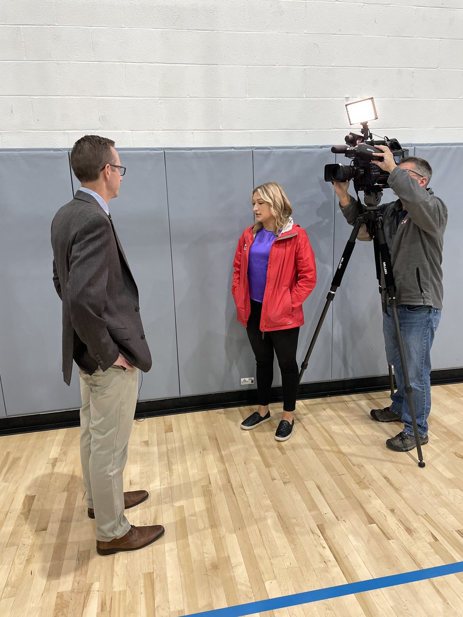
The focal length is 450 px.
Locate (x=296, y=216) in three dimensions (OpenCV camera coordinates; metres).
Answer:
(0.44, -0.62, 3.04)

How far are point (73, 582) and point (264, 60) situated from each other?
3040 mm

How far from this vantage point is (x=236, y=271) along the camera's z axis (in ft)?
9.39

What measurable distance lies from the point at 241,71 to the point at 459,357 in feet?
8.56

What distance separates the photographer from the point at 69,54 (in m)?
2.69

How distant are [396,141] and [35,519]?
8.91 feet

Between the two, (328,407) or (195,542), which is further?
(328,407)

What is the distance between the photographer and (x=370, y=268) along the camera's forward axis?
3.22m

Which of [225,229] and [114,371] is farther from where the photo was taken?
[225,229]

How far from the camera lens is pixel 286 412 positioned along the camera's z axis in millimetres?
2916

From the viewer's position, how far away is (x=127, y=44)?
2.73m

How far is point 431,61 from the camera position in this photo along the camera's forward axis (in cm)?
312

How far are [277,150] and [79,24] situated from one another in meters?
1.38

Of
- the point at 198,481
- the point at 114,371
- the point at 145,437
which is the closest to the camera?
the point at 114,371

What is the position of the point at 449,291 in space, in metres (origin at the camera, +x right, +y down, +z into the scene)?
(1.61, -0.12, 3.34)

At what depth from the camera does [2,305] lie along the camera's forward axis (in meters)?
2.84

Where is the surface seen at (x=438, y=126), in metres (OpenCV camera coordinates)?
(1.48, -1.31, 3.24)

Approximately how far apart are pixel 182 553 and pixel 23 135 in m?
2.52

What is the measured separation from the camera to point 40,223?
2.76 meters

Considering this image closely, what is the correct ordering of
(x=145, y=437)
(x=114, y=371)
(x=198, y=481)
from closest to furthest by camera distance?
(x=114, y=371) < (x=198, y=481) < (x=145, y=437)

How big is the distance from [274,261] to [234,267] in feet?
1.06

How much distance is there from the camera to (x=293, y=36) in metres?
2.90

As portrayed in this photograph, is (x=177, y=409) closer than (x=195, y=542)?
No
